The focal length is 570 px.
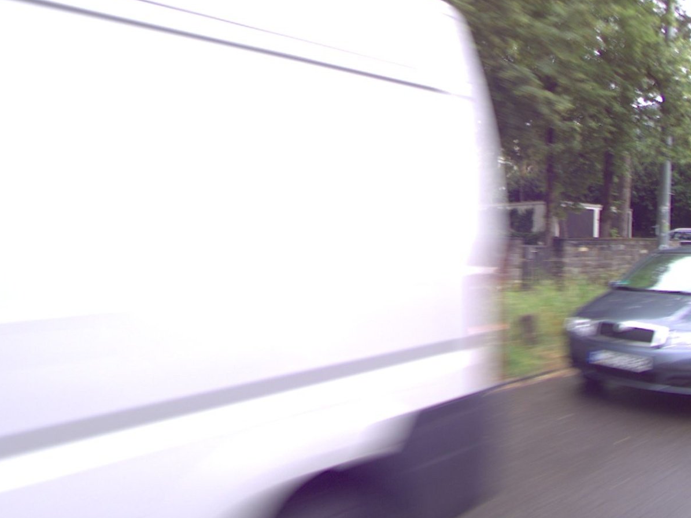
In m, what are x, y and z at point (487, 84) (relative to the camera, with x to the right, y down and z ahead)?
(0.59, -0.69, 2.33)

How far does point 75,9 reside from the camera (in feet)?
4.53

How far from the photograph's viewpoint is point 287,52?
1.55 metres

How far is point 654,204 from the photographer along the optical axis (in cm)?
2648

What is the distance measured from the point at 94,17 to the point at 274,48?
1.47 feet

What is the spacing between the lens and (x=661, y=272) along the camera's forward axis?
276 inches

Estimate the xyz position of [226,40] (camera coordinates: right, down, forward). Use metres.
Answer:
(-0.32, -0.57, 1.54)

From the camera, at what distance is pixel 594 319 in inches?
224

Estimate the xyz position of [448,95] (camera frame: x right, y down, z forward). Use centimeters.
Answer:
(38, -59, 211)

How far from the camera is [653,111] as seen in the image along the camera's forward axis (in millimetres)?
15359

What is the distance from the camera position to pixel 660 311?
5.16 metres

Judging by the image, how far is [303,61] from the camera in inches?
62.7

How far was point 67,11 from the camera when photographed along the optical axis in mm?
1306
